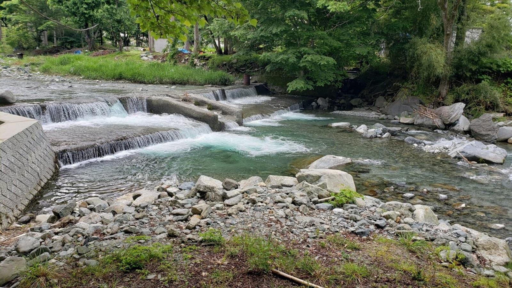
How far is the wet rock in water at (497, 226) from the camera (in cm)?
576.6
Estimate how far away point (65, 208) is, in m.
4.973
